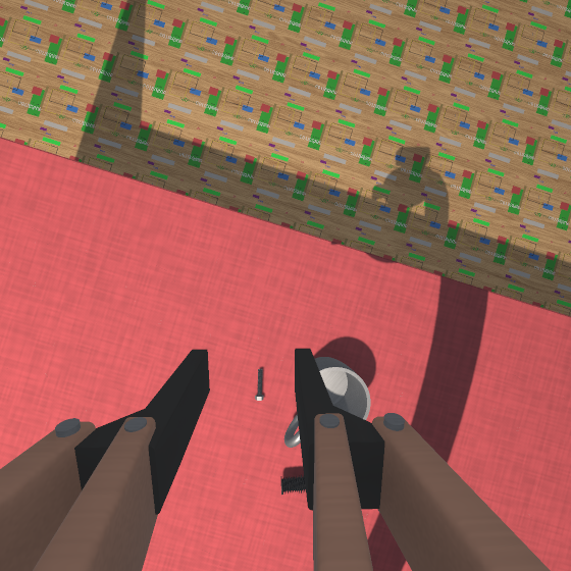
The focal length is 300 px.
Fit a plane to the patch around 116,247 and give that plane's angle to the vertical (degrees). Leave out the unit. 90
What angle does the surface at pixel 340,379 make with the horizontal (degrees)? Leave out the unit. 0
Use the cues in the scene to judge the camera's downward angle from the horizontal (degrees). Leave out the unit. 88
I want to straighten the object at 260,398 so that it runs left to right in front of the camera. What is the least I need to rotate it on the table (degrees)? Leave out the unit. 88
